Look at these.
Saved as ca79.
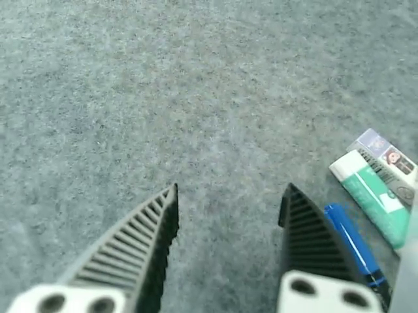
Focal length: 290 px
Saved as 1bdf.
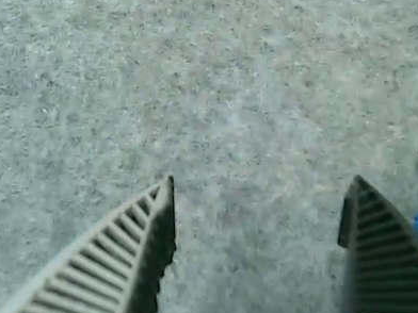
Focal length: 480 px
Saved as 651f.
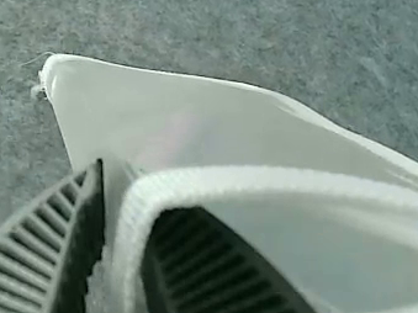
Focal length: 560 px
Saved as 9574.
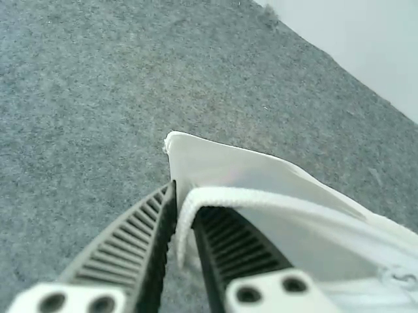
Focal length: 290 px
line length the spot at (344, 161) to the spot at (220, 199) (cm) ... 28.1
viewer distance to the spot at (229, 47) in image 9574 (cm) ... 37.3
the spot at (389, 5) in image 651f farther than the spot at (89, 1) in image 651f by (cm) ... 7.8
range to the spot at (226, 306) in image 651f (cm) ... 9.6
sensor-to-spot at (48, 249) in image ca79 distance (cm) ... 16.2
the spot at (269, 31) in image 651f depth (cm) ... 35.1
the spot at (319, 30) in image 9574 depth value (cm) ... 41.0
